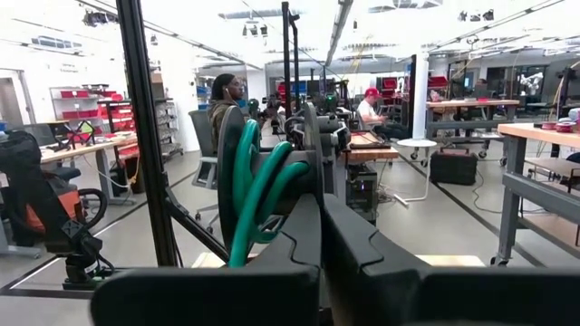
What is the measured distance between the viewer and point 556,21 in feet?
14.149

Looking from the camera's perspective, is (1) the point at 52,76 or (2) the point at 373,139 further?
(1) the point at 52,76

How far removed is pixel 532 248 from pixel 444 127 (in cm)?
249.4

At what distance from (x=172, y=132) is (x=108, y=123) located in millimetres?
1512

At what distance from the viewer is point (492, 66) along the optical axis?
4.787 meters

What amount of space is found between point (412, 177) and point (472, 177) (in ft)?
2.263

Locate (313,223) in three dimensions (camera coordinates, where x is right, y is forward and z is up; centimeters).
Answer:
(0.6, 7.8, -1.7)

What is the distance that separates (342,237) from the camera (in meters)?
0.072

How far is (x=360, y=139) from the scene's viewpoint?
236.7cm

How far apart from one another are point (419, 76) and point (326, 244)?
10.736 feet

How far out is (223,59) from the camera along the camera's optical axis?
5.730 m

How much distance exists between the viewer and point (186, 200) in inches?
133.53

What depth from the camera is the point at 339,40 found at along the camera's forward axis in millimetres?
5038

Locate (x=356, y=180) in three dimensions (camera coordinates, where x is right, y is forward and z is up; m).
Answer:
(0.567, 2.448, -0.171)

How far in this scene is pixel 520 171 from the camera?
168.9 cm

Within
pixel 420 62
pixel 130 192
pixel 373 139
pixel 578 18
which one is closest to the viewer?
pixel 373 139
